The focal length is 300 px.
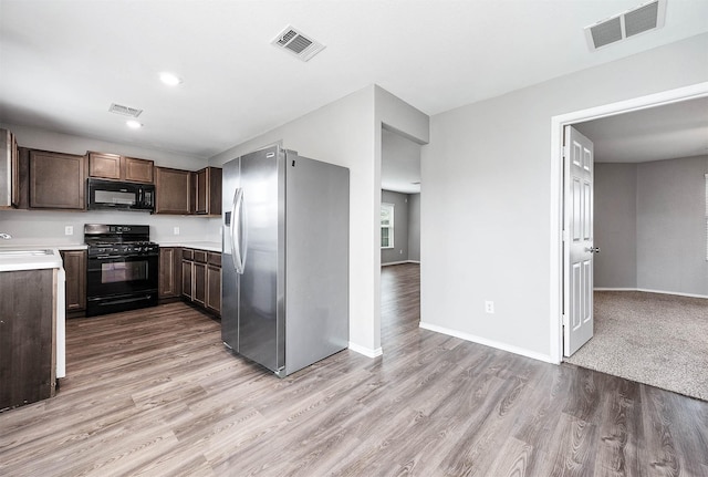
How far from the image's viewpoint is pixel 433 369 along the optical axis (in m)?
2.59

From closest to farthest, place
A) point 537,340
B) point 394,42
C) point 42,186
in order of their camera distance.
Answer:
1. point 394,42
2. point 537,340
3. point 42,186

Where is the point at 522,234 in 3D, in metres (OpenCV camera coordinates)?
(1.61, -0.04, 2.88)

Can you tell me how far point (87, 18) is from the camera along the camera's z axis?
1933 mm

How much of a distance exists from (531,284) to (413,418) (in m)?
1.73

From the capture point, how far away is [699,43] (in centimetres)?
206

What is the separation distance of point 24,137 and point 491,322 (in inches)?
244

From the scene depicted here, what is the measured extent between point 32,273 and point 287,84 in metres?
2.41

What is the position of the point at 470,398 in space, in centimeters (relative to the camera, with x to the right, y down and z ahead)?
(83, 114, 215)

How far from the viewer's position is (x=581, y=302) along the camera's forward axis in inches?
119

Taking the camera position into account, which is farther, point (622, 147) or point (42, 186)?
point (622, 147)

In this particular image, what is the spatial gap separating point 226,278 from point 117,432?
1.45m

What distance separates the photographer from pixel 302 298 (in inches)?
102

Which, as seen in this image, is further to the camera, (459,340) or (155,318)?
(155,318)

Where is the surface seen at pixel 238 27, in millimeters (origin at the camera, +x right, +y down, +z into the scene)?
(-774, -1416, 2023)

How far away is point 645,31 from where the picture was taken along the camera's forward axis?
203cm

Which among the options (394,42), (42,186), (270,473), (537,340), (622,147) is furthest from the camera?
(622,147)

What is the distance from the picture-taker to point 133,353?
2863 mm

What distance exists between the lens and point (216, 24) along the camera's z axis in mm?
2006

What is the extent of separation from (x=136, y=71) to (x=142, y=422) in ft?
8.95

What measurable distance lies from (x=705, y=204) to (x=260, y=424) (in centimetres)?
769

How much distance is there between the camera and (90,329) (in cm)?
354

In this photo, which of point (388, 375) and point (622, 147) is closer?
point (388, 375)
